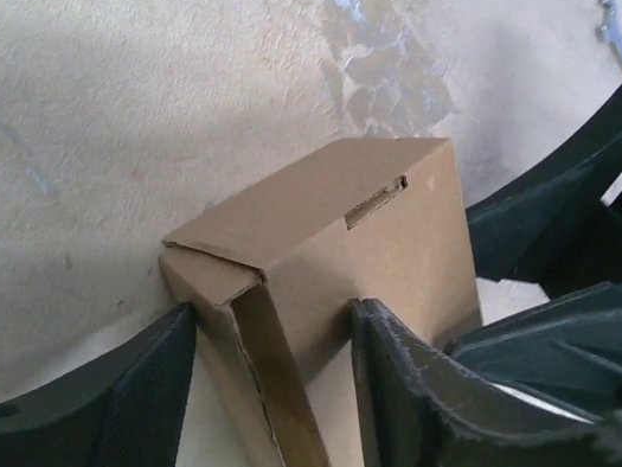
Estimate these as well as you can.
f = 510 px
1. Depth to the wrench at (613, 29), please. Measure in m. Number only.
0.425
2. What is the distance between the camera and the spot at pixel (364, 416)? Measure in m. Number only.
0.122
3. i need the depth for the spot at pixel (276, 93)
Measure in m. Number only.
0.185
